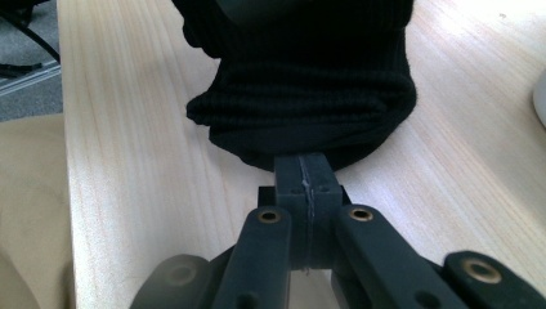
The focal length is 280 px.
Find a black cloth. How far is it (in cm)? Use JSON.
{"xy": [309, 93], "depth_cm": 10.7}
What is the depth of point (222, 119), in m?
0.097
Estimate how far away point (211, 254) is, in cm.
10.6
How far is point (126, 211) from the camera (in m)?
0.117
